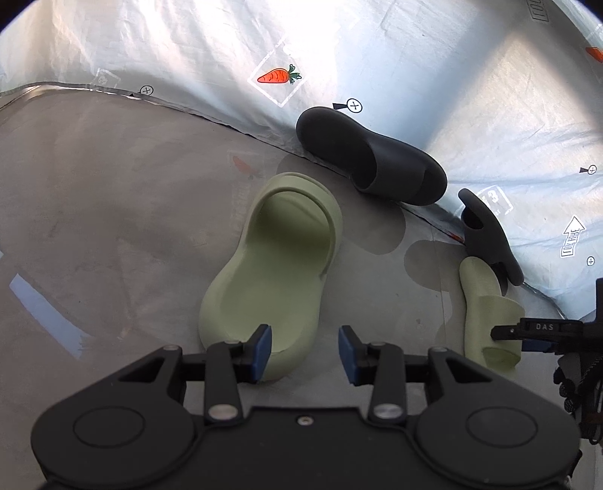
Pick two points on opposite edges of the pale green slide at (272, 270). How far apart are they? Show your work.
Physical size ~ 9.4 cm
Endpoints: (235, 251), (321, 296)
Size in pixels = sqrt((321 - 235)**2 + (296 - 251)**2) = 97 px
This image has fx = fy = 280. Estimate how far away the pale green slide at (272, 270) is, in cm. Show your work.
Distance from the camera = focal length * physical size / size in pixels = 280 * 9.4 / 97 = 27.1 cm
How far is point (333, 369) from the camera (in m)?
0.25
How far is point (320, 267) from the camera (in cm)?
28.6
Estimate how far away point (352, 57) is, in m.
0.35
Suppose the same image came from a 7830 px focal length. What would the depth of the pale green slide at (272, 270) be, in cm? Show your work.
Distance from the camera = focal length * physical size / size in pixels = 7830 * 9.4 / 97 = 758.8 cm
